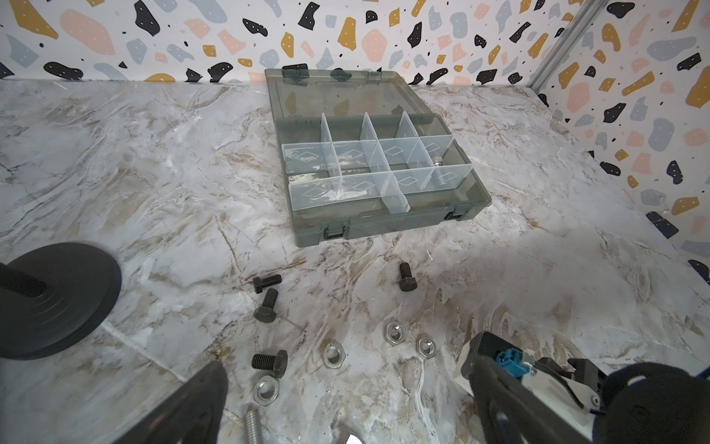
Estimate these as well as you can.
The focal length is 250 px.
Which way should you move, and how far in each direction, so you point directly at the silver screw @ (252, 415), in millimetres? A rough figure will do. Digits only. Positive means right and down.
-93, 166

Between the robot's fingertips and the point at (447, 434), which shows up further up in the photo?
the robot's fingertips

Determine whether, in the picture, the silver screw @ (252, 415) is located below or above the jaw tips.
below

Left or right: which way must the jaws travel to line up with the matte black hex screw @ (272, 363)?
left

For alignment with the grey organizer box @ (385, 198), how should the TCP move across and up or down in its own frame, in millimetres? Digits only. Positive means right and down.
55, 44

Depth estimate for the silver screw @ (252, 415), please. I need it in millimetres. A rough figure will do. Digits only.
238

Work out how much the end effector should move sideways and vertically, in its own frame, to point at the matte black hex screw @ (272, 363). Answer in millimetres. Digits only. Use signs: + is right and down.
-80, 141

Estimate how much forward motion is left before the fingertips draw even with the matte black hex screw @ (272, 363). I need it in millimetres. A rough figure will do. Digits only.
109

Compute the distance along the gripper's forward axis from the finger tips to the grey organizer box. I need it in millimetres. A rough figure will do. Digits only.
302

